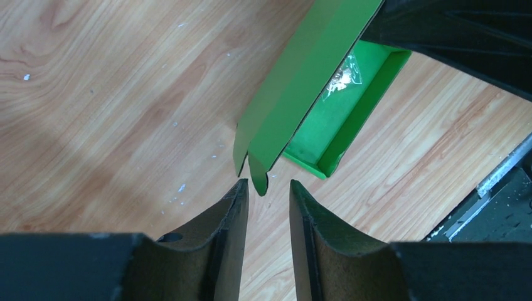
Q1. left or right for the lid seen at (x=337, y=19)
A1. right

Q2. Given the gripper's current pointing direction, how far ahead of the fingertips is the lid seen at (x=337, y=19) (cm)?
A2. ~3.1 cm

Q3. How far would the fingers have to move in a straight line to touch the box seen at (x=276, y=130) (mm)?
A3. ~44 mm

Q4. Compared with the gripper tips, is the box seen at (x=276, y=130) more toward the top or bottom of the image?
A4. top

